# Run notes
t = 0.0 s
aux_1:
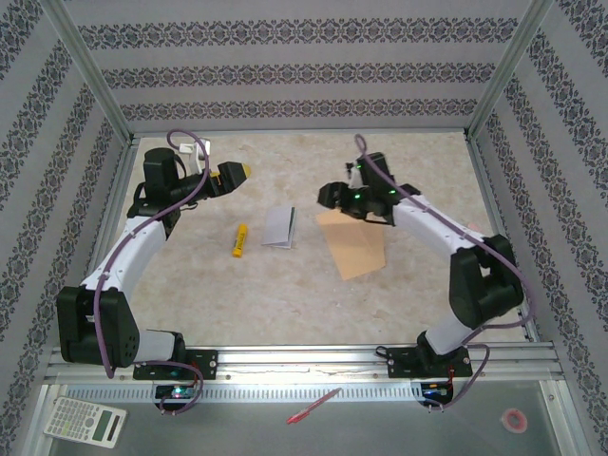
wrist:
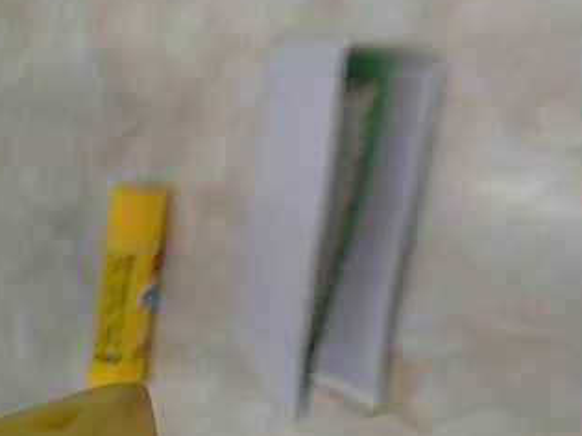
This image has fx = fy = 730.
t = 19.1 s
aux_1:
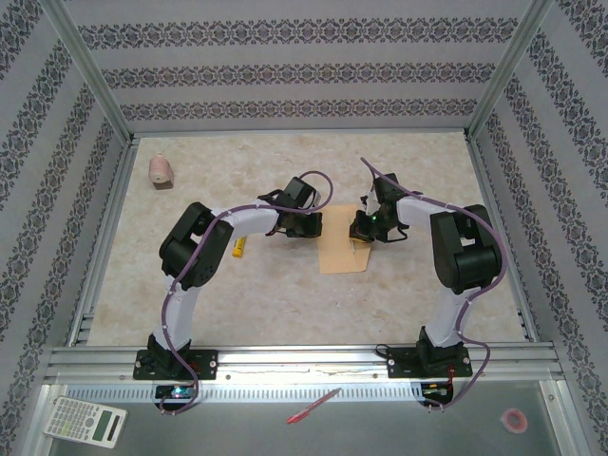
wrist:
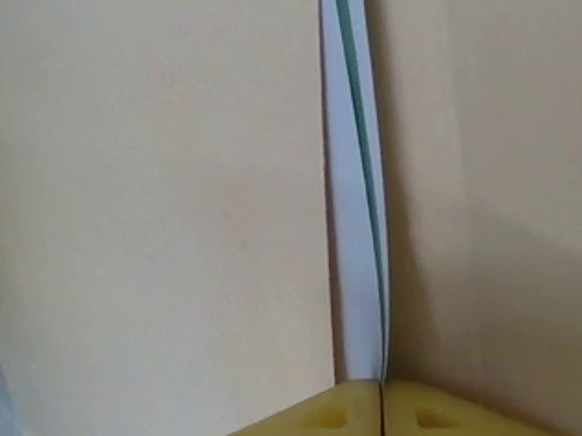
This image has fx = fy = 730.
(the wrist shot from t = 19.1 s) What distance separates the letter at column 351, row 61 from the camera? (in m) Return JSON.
{"value_m": 0.080}
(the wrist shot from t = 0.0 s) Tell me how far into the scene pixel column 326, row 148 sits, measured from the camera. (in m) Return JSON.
{"value_m": 0.236}
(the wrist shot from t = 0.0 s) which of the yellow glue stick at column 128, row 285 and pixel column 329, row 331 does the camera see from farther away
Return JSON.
{"value": "yellow glue stick at column 128, row 285"}
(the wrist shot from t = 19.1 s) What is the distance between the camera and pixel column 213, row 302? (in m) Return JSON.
{"value_m": 0.113}
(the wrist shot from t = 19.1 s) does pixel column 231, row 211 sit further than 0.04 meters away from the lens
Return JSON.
{"value": true}
